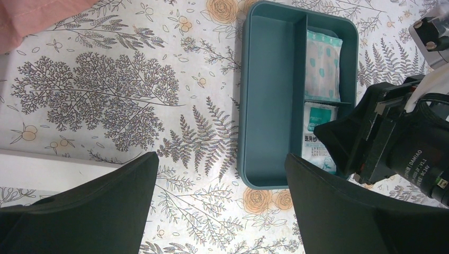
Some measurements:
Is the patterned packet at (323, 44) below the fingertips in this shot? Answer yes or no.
no
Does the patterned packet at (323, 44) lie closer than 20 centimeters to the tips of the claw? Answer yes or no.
no
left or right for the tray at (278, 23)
right
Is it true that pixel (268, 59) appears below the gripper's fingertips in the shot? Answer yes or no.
no
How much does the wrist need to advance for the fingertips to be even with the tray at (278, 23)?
21.0 centimeters
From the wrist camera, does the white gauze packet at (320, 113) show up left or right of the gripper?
right
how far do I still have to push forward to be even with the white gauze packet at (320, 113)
12.9 centimeters
